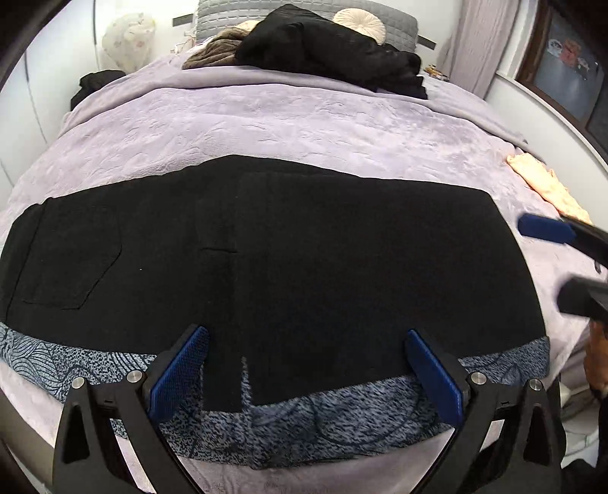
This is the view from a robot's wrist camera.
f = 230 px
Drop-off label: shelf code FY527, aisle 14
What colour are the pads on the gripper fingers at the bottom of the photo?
The pads on the gripper fingers are blue.

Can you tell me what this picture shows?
A black garment with a patterned trim lies on a pale lilac bed, with an open gripper in front of it, part of another gripper at the right, and more clothes piled near the headboard.

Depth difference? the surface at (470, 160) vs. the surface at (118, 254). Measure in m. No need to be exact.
Around 0.16 metres

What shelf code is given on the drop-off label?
FY527

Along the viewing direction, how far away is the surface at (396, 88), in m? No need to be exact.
Around 0.40 metres

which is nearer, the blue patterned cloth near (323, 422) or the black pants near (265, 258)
The blue patterned cloth

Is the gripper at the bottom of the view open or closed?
It is open.

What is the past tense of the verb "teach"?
The past tense of "teach" is "taught".

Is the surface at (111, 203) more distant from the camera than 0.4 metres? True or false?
False

